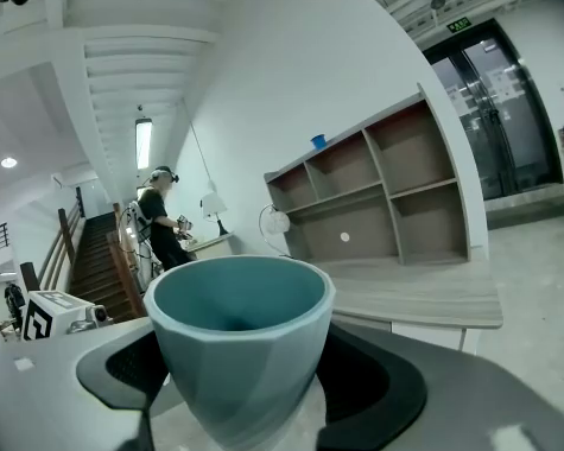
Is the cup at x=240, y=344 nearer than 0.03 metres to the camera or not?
no

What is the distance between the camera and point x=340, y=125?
Point x=340, y=125 sits 0.8 metres from the camera.

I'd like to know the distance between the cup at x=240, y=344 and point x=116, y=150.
The estimated distance from point x=116, y=150 to the cup at x=240, y=344 is 3.3 metres.

